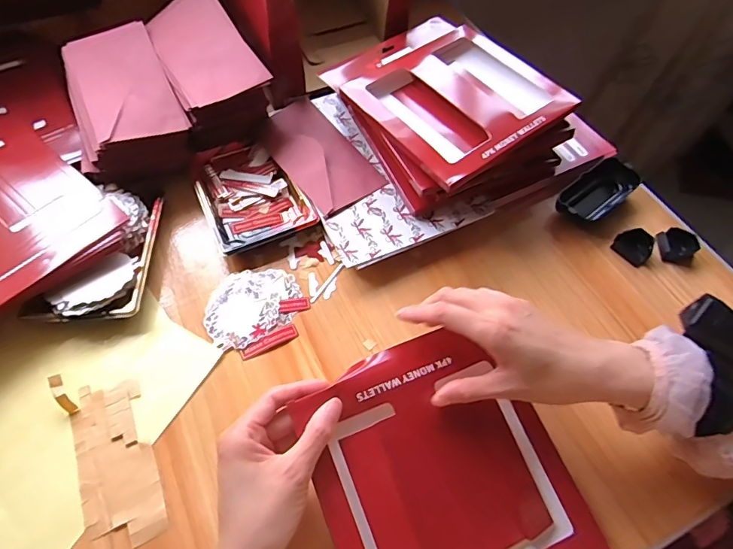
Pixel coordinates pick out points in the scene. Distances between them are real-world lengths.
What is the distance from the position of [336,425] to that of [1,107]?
58.6 centimetres

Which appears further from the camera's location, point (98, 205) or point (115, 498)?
point (98, 205)

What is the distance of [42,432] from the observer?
0.40 meters

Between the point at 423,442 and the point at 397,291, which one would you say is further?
the point at 397,291

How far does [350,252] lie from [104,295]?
0.24 meters

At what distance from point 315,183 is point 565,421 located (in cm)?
35.4

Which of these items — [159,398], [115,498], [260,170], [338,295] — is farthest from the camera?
[260,170]

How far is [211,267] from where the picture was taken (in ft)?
1.61

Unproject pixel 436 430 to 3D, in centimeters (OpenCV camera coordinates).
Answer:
(5.7, 12.7, 36.6)

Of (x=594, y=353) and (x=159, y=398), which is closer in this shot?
(x=594, y=353)

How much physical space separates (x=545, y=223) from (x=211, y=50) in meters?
0.45

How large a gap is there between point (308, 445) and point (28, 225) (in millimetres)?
374

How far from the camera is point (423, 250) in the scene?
0.50 m

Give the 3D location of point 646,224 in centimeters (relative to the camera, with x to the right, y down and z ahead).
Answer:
(32.9, -5.9, 53.1)

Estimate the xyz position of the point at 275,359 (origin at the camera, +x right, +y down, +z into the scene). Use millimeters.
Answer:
(-89, 82, 438)

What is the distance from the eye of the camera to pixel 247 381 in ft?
1.39

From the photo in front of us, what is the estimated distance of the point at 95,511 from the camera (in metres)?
0.37

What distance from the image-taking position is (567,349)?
332mm

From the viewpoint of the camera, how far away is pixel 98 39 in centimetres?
54.8

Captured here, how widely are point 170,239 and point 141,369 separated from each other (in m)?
0.15

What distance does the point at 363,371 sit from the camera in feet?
1.19

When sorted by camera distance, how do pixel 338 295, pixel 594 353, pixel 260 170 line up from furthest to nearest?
pixel 260 170 > pixel 338 295 > pixel 594 353

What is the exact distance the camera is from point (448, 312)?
349mm
